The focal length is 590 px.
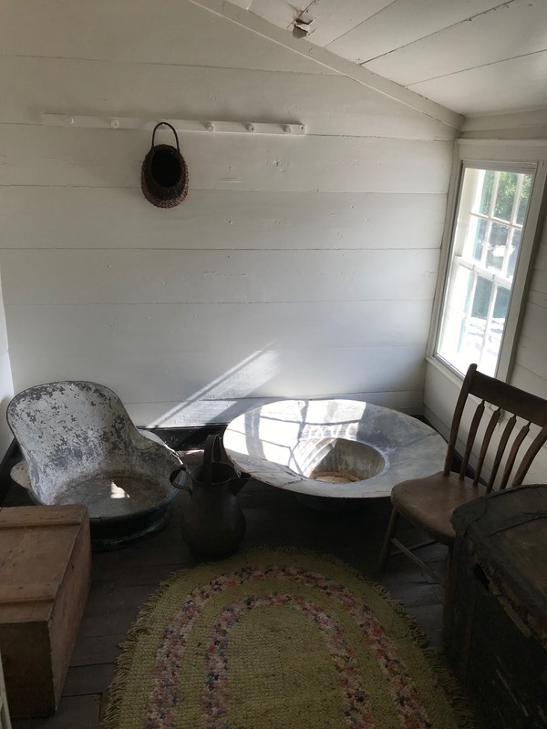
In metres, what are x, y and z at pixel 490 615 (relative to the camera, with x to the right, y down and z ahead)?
(0.61, 0.71, 1.67)

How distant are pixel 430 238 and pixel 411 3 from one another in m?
1.51

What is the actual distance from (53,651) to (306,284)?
82.1 inches

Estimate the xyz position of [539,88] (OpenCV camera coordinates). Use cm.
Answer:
(95, -98, 210)

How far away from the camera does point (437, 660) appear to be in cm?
200

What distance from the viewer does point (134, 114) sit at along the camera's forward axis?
9.02 ft

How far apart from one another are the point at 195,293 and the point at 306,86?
1.15 m

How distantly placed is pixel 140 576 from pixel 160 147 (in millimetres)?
1897

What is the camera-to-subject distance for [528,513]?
173cm

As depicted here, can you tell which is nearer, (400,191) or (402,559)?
(402,559)

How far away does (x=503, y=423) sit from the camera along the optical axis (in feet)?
8.54

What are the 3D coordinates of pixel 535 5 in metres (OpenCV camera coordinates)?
(0.69, -0.94, 1.55)

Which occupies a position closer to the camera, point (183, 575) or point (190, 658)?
point (190, 658)

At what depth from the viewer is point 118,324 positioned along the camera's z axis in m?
3.10

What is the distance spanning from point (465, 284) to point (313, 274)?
798 mm

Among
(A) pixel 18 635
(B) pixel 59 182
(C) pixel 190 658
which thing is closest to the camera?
(A) pixel 18 635

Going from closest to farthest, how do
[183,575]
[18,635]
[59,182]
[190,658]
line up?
[18,635] → [190,658] → [183,575] → [59,182]

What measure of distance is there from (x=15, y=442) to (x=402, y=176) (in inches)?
96.9

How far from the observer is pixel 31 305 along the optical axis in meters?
3.00

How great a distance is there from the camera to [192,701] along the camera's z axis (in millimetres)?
1839

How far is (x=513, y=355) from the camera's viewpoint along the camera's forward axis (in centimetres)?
254

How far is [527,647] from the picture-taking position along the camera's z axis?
1.49m

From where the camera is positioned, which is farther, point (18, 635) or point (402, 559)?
point (402, 559)
